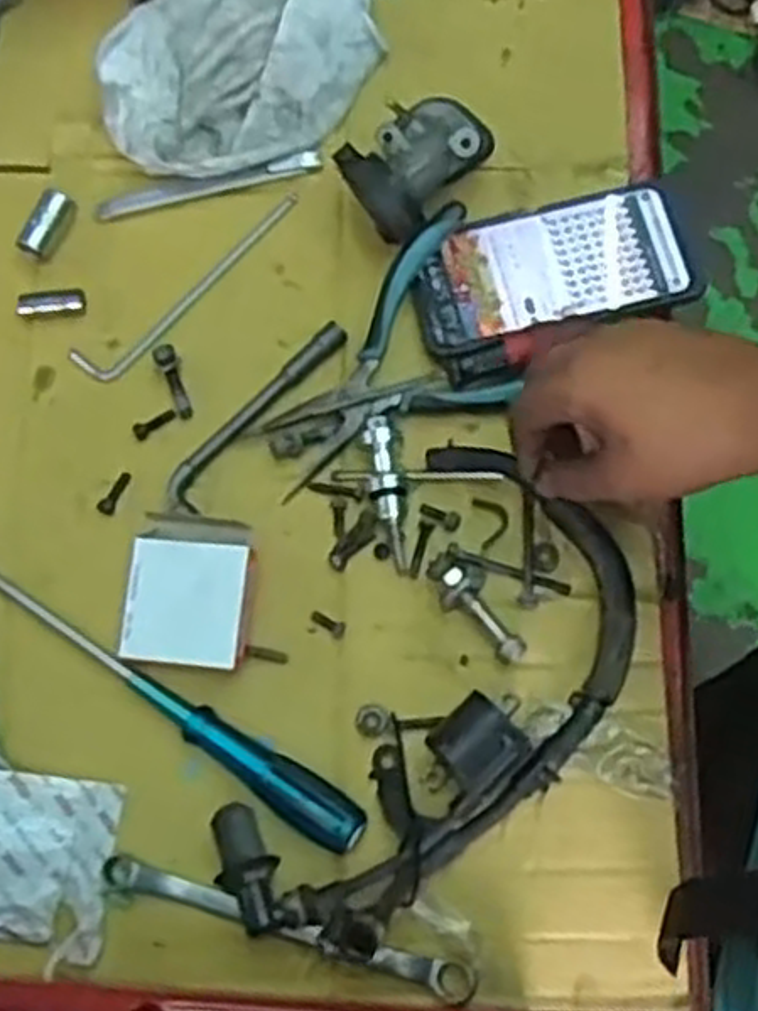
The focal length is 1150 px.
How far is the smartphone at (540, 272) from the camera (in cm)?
66.8
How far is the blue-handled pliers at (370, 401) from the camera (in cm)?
65.0
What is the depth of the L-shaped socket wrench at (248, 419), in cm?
64.9
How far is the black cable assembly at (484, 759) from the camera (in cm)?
58.3
